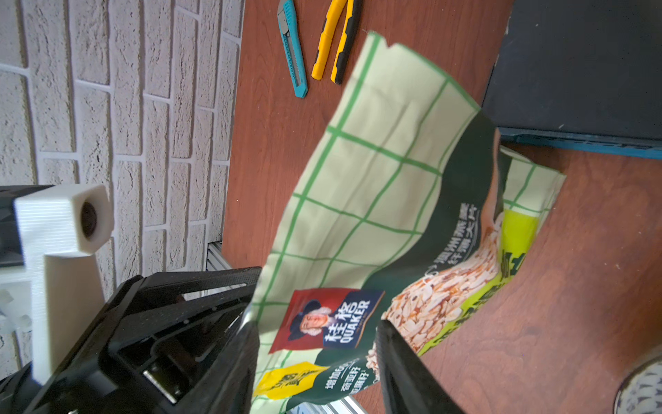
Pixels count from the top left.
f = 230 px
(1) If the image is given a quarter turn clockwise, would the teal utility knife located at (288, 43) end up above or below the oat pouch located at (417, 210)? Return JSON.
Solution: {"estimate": "above"}
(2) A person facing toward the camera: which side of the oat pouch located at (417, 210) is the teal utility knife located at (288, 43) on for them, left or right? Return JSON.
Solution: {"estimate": "right"}
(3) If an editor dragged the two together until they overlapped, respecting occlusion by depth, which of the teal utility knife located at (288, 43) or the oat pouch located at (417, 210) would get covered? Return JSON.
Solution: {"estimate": "the teal utility knife"}
